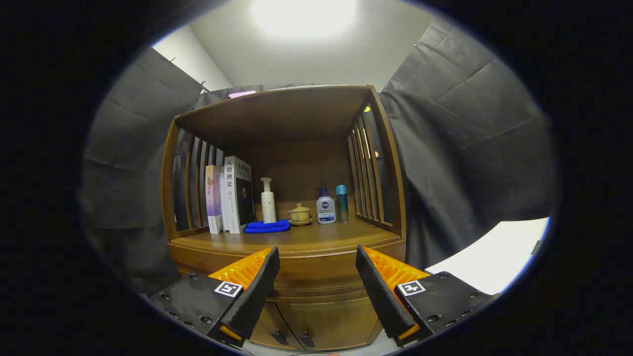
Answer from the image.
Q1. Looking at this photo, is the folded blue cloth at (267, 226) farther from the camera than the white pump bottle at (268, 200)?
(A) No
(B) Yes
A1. (A) No

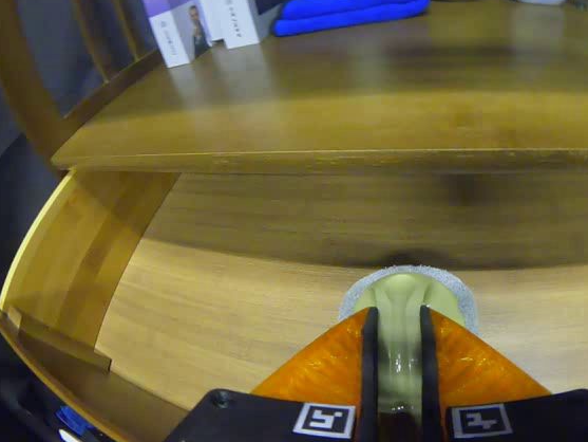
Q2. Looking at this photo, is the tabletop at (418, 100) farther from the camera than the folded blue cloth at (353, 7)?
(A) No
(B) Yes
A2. (A) No

